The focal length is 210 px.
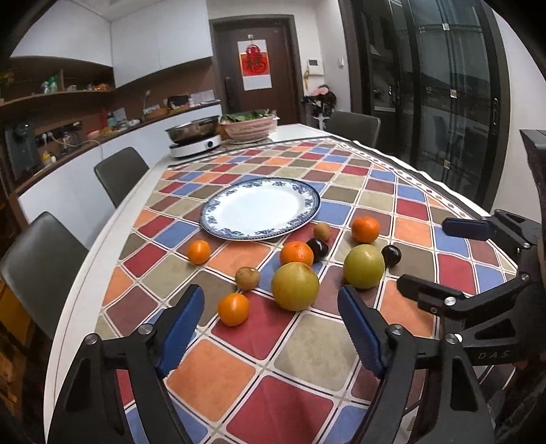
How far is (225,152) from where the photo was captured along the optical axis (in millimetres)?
789

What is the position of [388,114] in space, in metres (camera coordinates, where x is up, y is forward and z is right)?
(1.281, 1.768, 1.282)

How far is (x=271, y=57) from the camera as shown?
6.089 feet

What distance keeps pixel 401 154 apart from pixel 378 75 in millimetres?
1436

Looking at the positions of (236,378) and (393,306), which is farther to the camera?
(393,306)

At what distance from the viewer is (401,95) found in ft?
3.82

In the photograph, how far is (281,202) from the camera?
39.3 centimetres

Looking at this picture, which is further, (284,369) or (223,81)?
(223,81)

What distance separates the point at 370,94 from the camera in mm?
1560

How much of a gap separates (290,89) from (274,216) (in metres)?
2.48

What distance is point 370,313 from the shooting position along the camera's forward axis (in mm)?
85

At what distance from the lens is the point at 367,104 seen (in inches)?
64.57

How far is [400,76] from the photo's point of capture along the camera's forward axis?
42.54 inches

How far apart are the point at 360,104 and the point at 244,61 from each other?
1.40 metres

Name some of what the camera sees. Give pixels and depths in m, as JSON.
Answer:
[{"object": "blue-rimmed white plate", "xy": [309, 202], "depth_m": 0.364}, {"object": "steel pot", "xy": [195, 137], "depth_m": 0.799}]

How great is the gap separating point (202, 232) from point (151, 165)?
192.5 centimetres

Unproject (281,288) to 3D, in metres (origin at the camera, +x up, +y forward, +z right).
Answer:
(-0.052, 0.191, 0.010)

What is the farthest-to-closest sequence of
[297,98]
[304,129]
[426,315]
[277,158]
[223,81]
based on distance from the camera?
[297,98], [223,81], [304,129], [277,158], [426,315]
